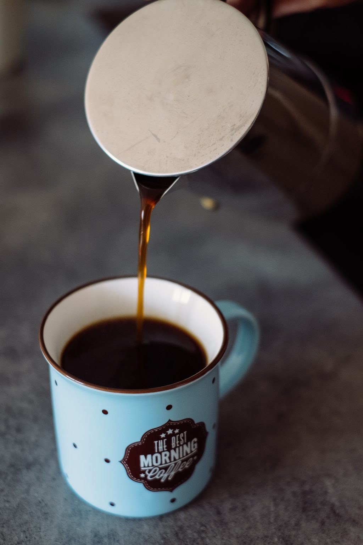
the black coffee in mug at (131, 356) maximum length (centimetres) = 7.0
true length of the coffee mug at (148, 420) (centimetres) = 10.7
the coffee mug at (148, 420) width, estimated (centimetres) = 7.6
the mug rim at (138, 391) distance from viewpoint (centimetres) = 34.7
